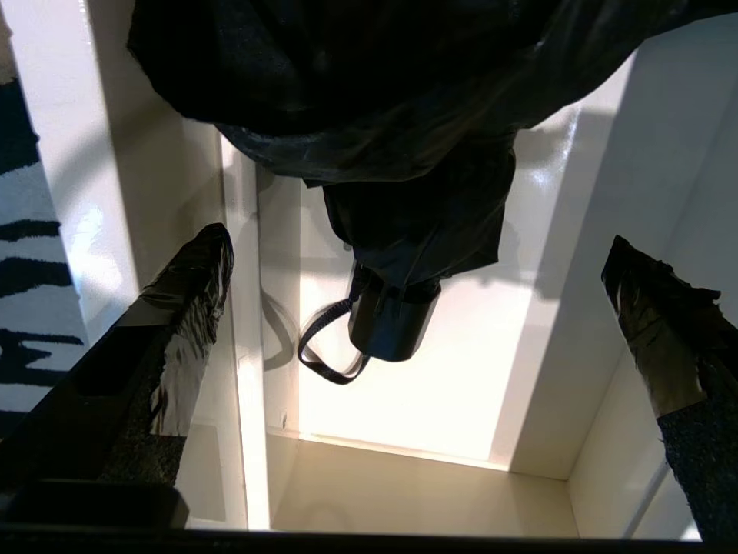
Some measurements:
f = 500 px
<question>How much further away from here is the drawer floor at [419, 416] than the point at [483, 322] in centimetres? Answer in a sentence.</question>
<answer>That's about 4.4 centimetres.</answer>
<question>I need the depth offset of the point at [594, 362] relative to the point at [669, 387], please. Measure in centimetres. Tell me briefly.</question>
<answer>By about 17.0 centimetres.</answer>
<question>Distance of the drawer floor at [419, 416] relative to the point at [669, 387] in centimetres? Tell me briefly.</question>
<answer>Around 22.5 centimetres, point to point.</answer>
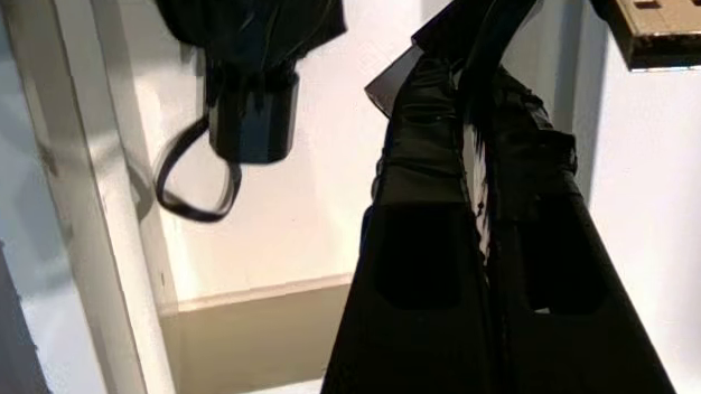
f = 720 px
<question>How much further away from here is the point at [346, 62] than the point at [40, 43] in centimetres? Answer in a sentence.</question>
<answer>That's about 11.7 centimetres.</answer>
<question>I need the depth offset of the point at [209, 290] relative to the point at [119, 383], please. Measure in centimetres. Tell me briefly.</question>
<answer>By about 11.3 centimetres.</answer>
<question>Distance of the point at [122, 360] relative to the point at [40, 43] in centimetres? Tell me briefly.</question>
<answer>Around 13.8 centimetres, point to point.</answer>
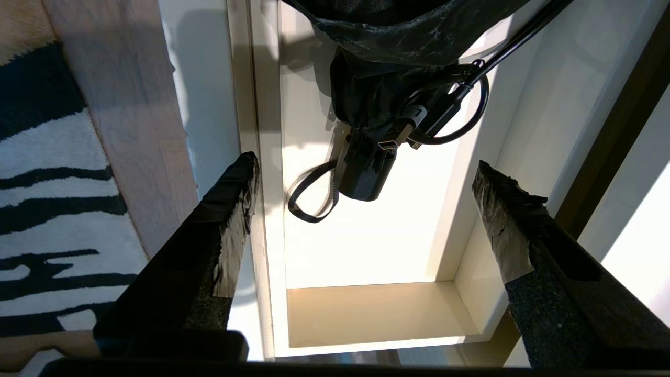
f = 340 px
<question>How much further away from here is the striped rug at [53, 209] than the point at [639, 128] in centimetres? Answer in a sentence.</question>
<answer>That's about 41.2 centimetres.</answer>
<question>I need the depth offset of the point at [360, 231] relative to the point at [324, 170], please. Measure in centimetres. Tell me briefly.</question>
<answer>By about 5.1 centimetres.</answer>
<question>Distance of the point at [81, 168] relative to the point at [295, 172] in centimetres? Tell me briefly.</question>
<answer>Around 47.2 centimetres, point to point.</answer>
